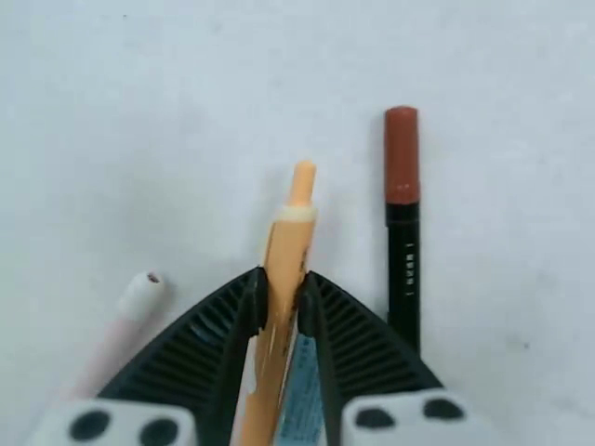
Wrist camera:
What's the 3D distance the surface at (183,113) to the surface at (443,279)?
From the surface at (183,113) to the surface at (443,279) it is 10.3 centimeters.
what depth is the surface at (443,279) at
The camera is separated from the surface at (443,279) by 13.8 centimeters.
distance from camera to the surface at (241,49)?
The surface at (241,49) appears at a camera distance of 13.1 centimeters.
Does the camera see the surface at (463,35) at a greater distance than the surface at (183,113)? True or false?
false
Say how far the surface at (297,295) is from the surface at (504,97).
The estimated distance from the surface at (504,97) to the surface at (297,295) is 8.6 centimeters.
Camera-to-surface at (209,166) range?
The surface at (209,166) appears at a camera distance of 14.5 centimeters.
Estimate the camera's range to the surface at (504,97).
Relative to the camera, the surface at (504,97) sits at a depth of 12.0 centimeters.
